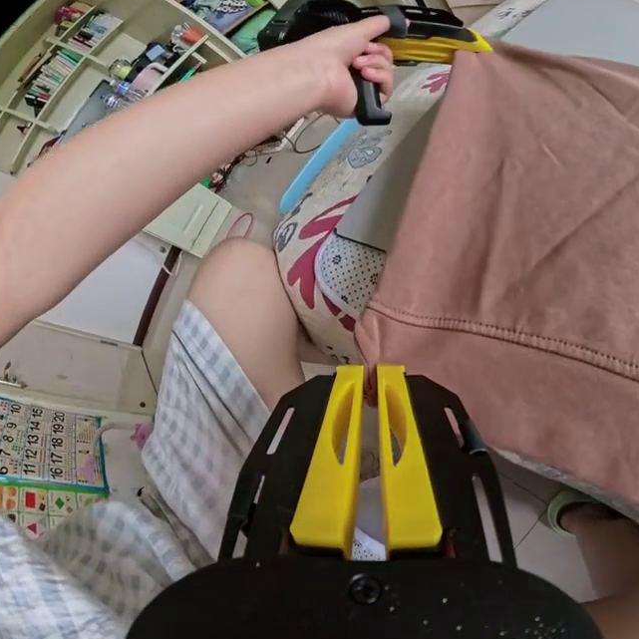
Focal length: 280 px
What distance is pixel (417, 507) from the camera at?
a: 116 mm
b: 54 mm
b: 54 mm
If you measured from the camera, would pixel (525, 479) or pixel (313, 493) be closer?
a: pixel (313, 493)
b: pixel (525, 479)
a: pixel (313, 493)
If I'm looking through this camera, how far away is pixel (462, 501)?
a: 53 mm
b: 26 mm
a: 53 mm
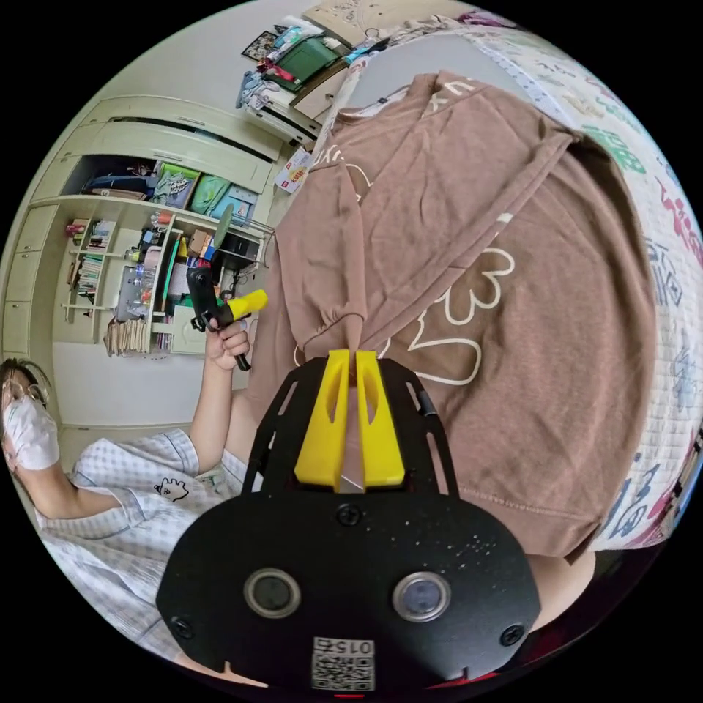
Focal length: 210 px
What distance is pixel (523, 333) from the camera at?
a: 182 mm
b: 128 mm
b: 128 mm
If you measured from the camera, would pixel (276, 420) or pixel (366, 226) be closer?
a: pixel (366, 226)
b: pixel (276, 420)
b: pixel (276, 420)
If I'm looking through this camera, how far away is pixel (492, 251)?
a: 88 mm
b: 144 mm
b: 144 mm
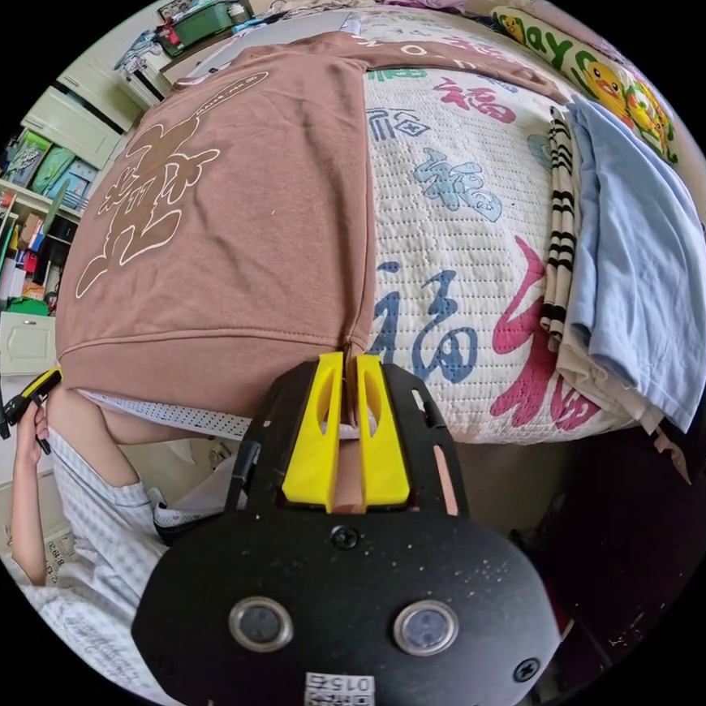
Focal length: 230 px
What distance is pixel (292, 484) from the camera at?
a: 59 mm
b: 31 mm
a: 59 mm
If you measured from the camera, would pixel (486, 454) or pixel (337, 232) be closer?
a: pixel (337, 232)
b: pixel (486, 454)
a: pixel (337, 232)
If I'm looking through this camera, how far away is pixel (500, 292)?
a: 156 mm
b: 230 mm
a: 156 mm
